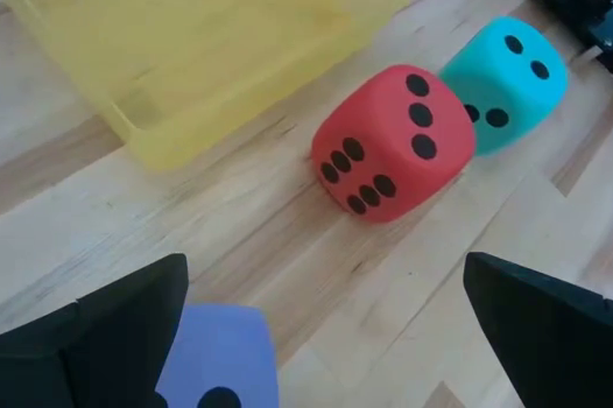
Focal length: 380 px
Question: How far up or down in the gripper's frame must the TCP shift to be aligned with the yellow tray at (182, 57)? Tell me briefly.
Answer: The gripper should go 6.1 centimeters up.

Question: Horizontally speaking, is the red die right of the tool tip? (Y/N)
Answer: Y

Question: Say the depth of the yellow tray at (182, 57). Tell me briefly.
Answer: 28.2 centimeters, roughly.

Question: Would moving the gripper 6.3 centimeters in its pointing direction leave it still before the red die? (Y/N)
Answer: Y

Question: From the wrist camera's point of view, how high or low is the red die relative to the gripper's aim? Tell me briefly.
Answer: Around 1.4 centimeters up, I think.

